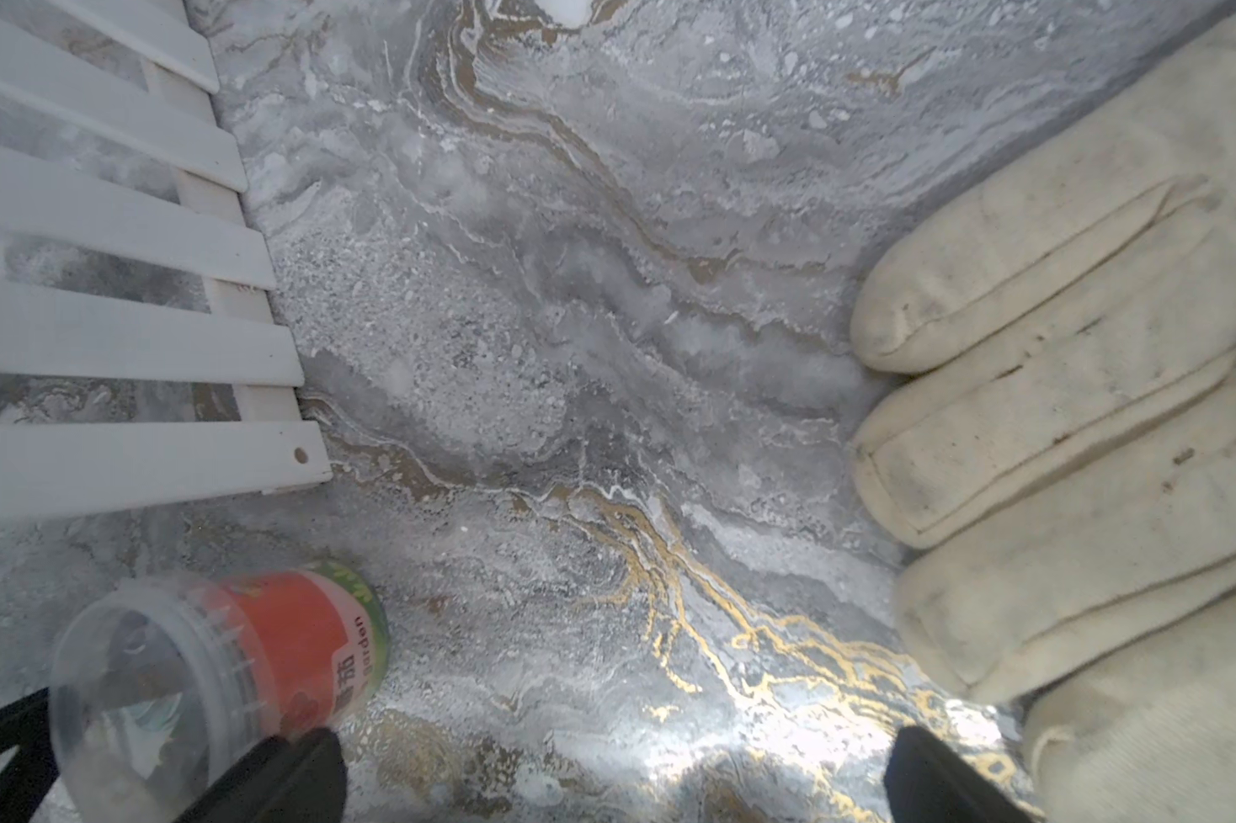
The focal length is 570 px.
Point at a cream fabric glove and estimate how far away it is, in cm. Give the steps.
Pixel: (1201, 506)
Opposite edges: (1093, 462), (1178, 618)
Span in pixels = sqrt((1178 - 1093)^2 + (618 - 462)^2) = 178 px
Real span: about 3.9 cm
Distance from the camera = focal length * real span / span in pixels = 570 * 3.9 / 178 = 12.5 cm
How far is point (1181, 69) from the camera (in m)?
0.12
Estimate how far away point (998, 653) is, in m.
0.13
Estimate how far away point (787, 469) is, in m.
0.16
